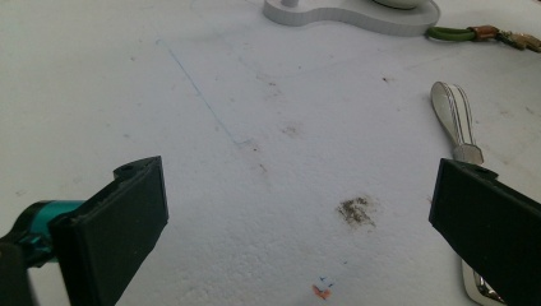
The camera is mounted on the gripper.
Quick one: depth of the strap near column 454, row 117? 0.224 m
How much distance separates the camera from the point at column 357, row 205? 0.176 m
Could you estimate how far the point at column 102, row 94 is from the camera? 0.207 m
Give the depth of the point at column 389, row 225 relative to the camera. 0.171 m
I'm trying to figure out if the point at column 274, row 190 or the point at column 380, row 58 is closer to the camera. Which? The point at column 274, row 190
